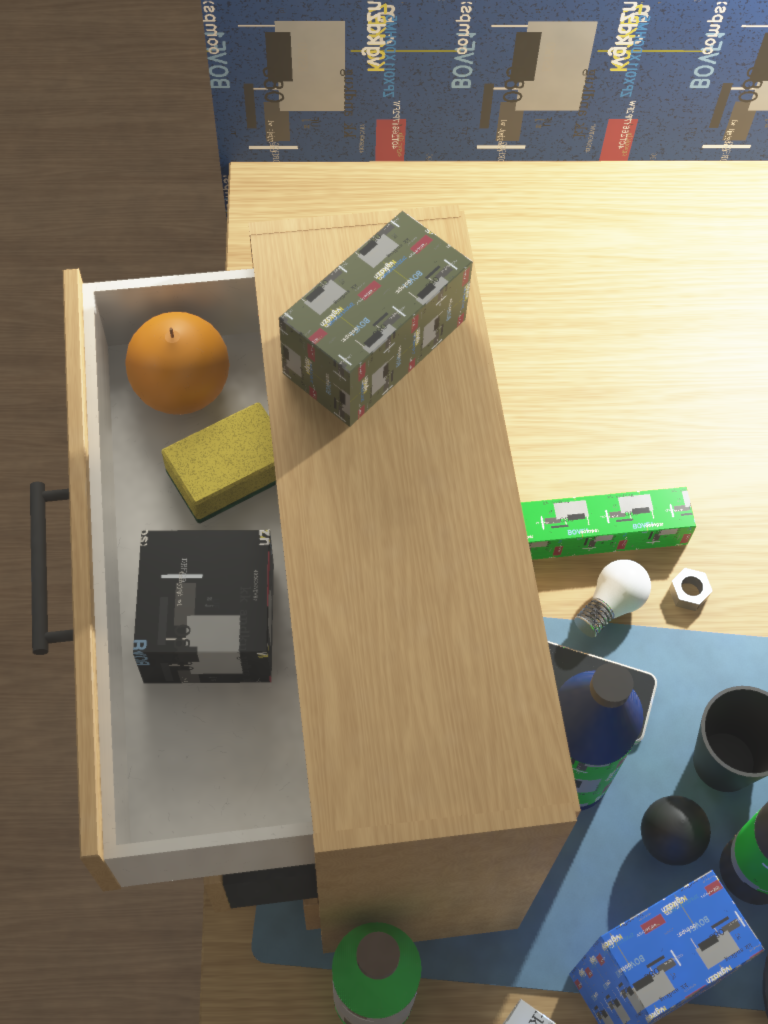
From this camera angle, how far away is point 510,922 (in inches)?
44.70

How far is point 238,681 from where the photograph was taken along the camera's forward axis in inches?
39.75

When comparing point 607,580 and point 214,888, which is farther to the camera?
point 607,580

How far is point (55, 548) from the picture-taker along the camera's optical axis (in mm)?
2332

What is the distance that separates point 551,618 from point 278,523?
0.33m

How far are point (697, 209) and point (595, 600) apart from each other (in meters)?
0.50

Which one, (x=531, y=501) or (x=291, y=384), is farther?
(x=531, y=501)

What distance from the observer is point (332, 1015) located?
1132 mm

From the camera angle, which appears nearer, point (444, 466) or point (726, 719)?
point (444, 466)

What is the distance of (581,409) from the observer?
1.40 metres

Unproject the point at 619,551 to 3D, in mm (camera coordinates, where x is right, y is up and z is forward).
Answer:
(222, -37, 1328)

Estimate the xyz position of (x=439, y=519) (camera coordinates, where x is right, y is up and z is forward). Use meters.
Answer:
(0.038, -0.005, 0.959)

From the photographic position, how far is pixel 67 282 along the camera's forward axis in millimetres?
1059

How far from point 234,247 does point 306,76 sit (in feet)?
0.62

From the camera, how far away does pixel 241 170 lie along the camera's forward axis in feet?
5.02

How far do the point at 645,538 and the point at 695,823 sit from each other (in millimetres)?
279

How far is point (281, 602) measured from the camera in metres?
1.04

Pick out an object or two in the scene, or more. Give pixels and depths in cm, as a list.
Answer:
- bulb (614, 596): 125.9 cm
- box (608, 522): 129.8 cm
